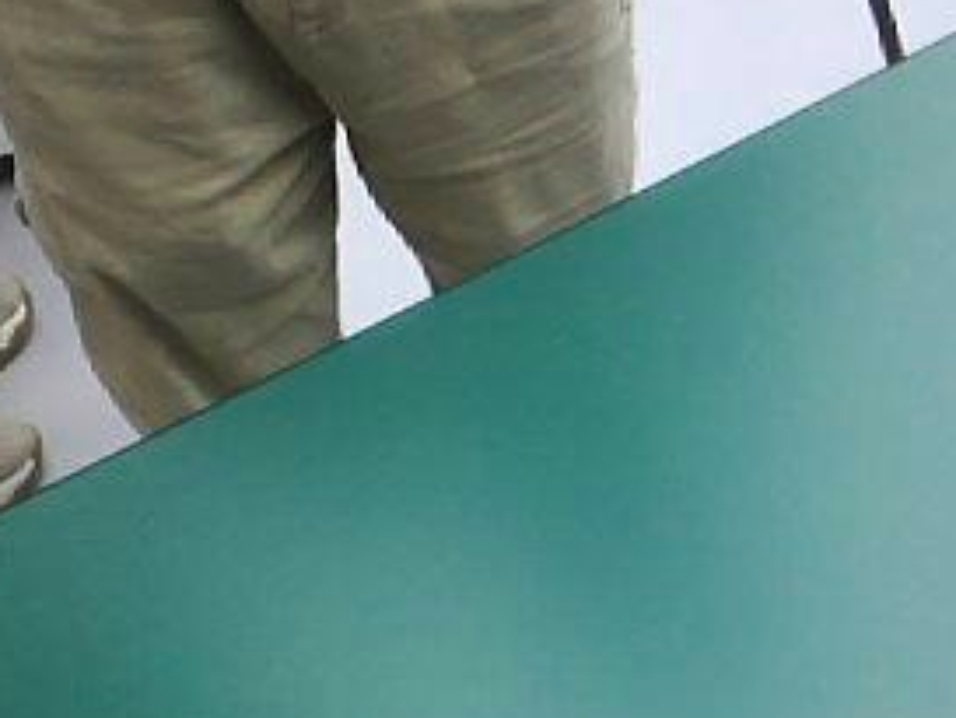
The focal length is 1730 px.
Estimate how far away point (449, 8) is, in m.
0.844
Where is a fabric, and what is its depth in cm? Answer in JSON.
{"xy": [442, 15], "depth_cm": 84.5}
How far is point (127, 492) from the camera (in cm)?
68.9
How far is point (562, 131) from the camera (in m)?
0.928
